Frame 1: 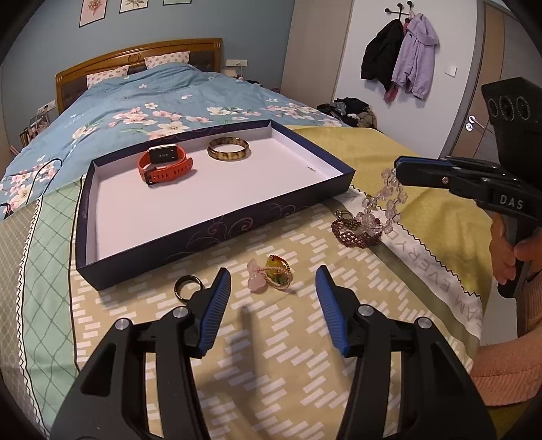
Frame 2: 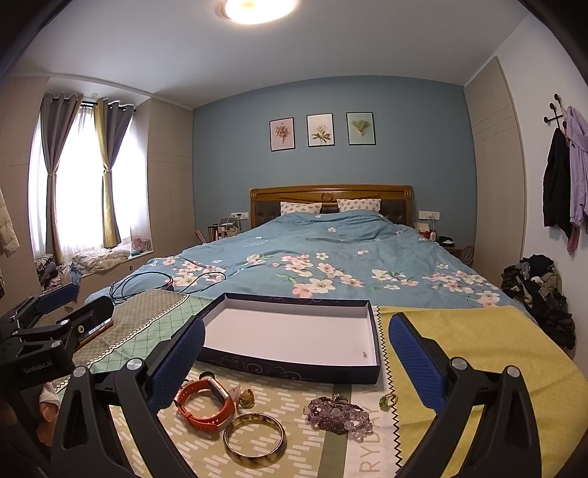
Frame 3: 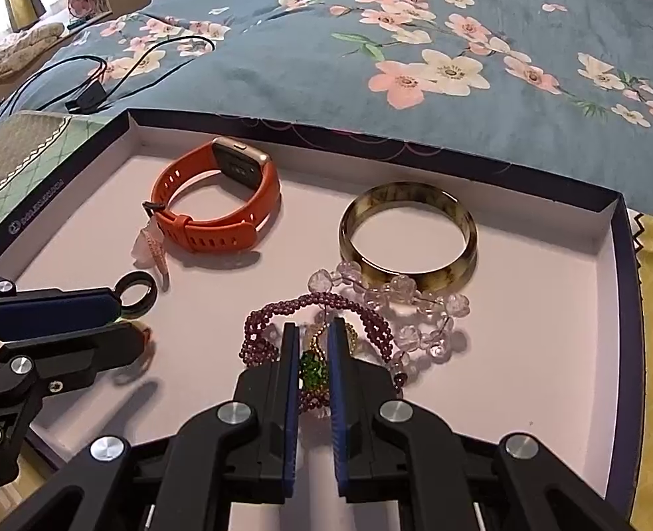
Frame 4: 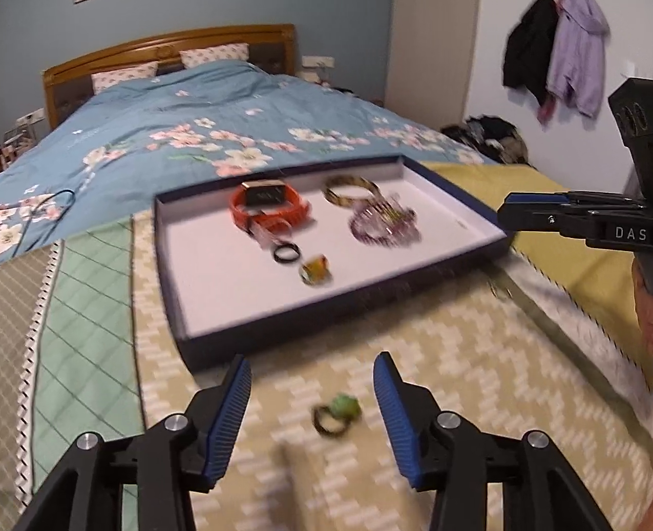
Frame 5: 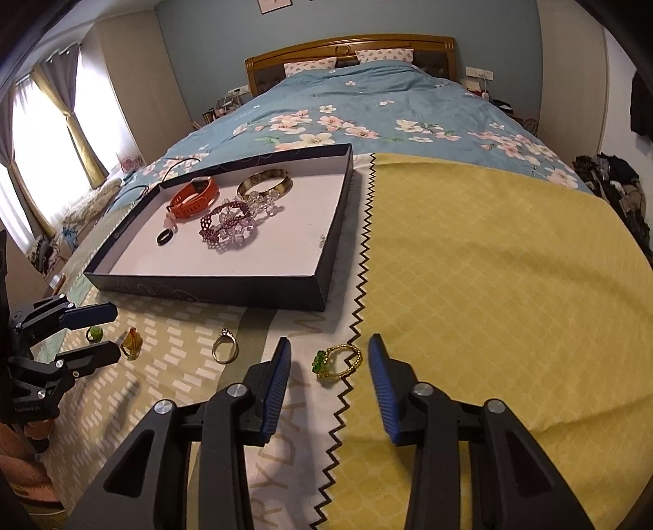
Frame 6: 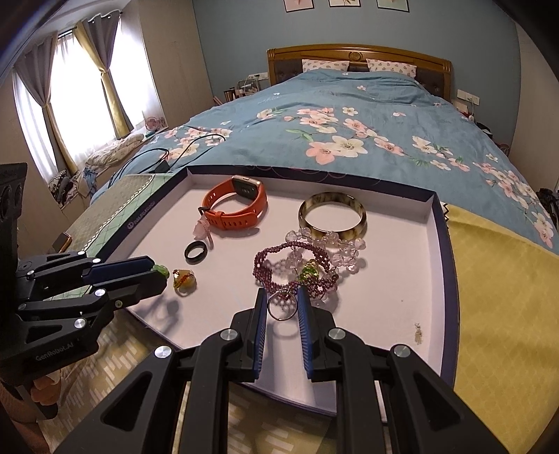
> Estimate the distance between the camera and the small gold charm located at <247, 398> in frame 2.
Close to 21.5 centimeters.
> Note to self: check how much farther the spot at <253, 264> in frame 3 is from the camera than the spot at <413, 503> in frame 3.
Looks like 12.2 centimeters.
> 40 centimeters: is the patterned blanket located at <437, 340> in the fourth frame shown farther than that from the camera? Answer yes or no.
No
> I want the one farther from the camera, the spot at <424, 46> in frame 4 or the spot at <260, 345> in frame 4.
My answer is the spot at <424, 46> in frame 4.
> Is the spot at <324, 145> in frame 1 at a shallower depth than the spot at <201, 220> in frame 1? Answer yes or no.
No
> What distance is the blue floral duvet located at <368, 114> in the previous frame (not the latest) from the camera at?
Close to 70.0 centimeters.
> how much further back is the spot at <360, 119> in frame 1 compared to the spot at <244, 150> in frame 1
The spot at <360, 119> in frame 1 is 116.2 centimeters farther back.
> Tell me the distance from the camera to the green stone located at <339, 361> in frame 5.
Roughly 12.5 centimeters from the viewpoint.
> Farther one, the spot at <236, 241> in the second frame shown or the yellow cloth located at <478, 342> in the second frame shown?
It would be the spot at <236, 241> in the second frame shown.
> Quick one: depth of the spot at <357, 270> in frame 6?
Somewhere near 15.3 centimeters.
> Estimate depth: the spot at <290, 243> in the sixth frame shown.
It's roughly 15.8 centimeters from the lens.
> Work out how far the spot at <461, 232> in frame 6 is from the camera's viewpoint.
It's roughly 15.5 centimeters from the lens.
